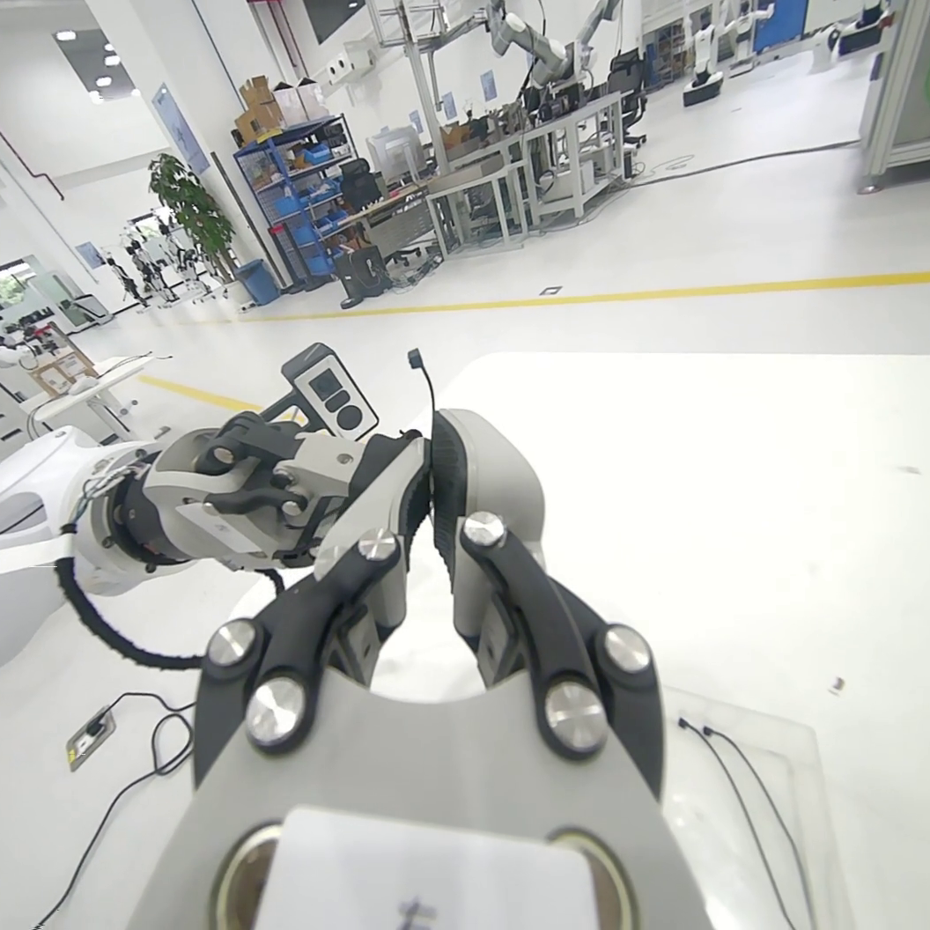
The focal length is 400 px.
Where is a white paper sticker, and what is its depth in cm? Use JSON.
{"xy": [37, 553], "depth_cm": 16.3}
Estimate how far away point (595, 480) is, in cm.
41.4
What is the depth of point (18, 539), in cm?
19.6
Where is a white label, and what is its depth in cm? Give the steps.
Location: (343, 870)
Edges: (271, 868), (587, 868)
Apparent size = 587 − 271 = 316 px
True size ≈ 3.6 cm
Distance = focal length × true size / apparent size = 400 × 3.6 / 316 = 4.6 cm
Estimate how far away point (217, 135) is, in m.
4.356
